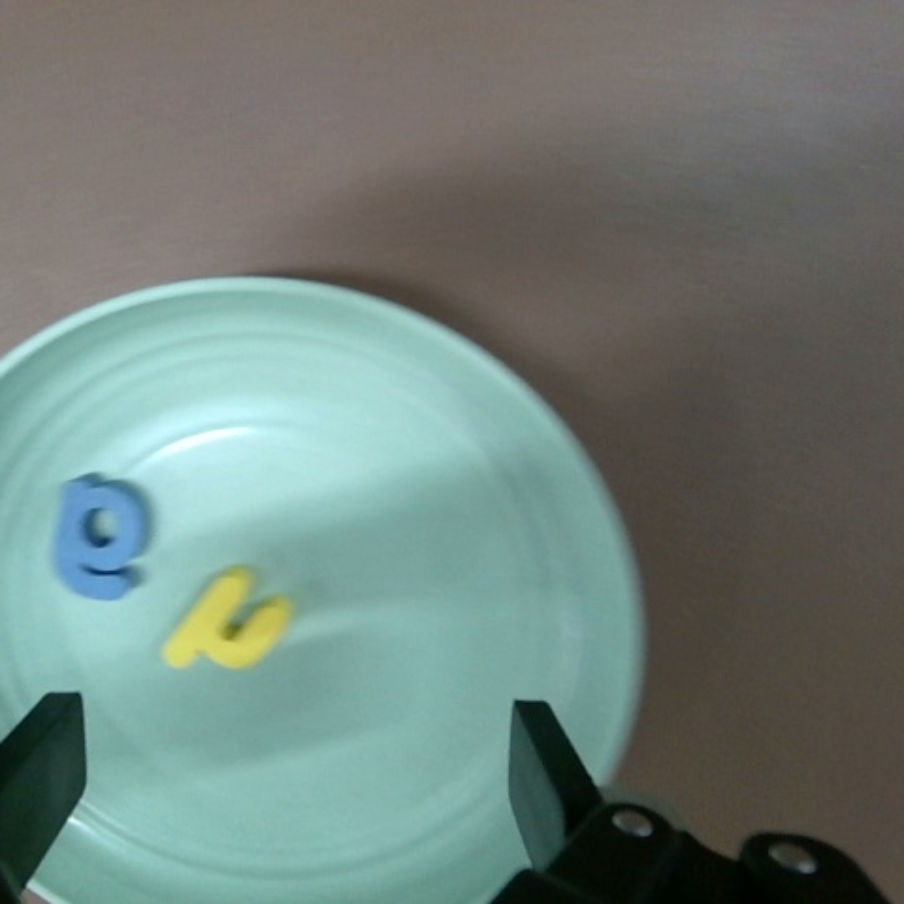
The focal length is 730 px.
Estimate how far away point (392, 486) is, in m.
0.202
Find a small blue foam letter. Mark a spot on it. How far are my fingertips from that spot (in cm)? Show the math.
Where the fingertips would meet: pixel (299, 736), depth ≈ 16.4 cm
Small blue foam letter: pixel (102, 532), depth ≈ 20.7 cm
Forward = object depth − fingertip depth = 20.7 − 16.4 = 4.3 cm
Right of the fingertips ≈ -5.8 cm
Down from the fingertips ≈ -4.2 cm
Total distance = √(forward² + right² + down²) = √(4.3² + (-5.8)² + (-4.2)²) = 8.4 cm
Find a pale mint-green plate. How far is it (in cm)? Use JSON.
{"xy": [315, 437], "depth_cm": 19.9}
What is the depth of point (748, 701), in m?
0.218
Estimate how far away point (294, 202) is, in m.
0.190
